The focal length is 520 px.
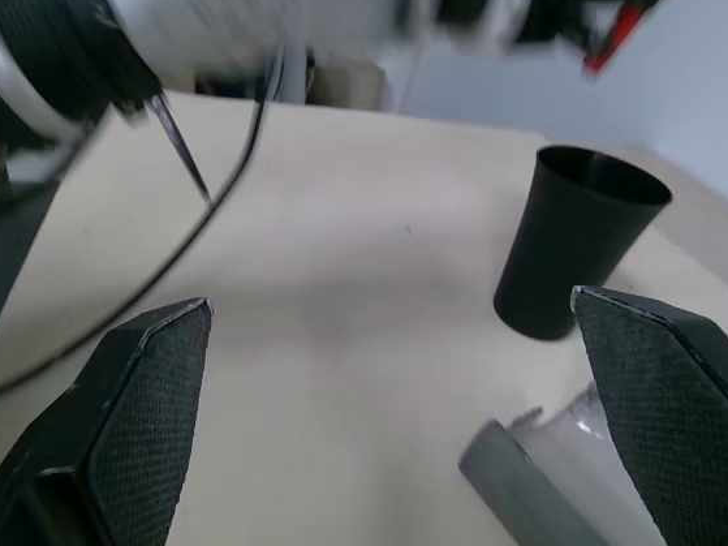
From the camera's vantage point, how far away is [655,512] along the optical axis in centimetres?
7.6

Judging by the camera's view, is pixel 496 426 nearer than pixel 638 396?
No

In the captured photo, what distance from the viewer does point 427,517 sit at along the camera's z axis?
0.227 meters

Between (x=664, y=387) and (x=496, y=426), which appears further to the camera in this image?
(x=496, y=426)

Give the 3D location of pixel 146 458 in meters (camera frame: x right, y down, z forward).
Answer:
(-0.029, 0.025, 0.067)

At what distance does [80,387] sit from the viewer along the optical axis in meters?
0.063

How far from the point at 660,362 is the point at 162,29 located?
175mm

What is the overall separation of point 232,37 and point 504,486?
21.7cm

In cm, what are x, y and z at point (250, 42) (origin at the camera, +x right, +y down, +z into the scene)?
(-4.0, -8.1, 18.0)

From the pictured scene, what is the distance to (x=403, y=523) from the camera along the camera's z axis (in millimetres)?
221

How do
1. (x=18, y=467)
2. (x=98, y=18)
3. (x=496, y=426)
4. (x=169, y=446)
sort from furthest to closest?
(x=496, y=426), (x=98, y=18), (x=169, y=446), (x=18, y=467)

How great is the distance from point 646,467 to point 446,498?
17.6cm

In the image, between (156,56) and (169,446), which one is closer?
(169,446)

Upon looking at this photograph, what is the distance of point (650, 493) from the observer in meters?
0.077

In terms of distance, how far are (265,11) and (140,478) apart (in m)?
0.157

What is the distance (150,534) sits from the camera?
67 millimetres

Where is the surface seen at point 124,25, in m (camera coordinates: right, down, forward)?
(-0.080, -0.083, 0.169)

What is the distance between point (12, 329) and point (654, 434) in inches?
11.88

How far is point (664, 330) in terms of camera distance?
0.252ft

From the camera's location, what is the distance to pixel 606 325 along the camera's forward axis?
0.307 feet

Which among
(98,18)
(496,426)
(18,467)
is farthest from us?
(496,426)

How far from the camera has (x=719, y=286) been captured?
0.469 metres
